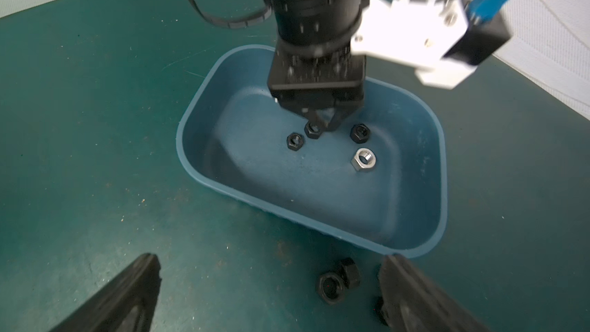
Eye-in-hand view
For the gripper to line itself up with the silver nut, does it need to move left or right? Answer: right
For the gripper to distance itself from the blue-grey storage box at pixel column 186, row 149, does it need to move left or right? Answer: right
